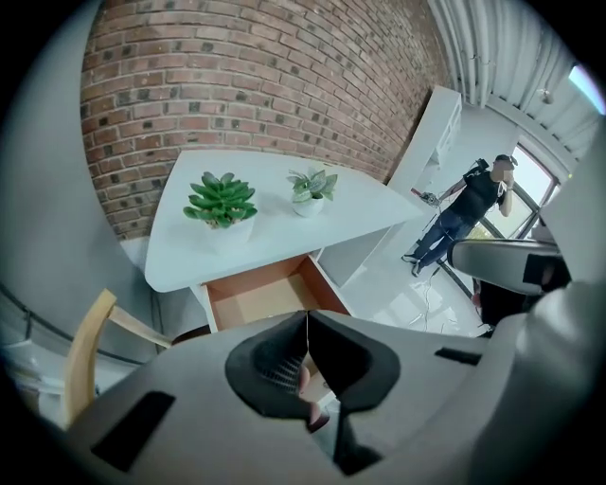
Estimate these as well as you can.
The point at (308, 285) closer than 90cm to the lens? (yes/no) yes
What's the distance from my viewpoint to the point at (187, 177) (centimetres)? about 27.1cm
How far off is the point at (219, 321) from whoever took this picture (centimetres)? about 28.1cm
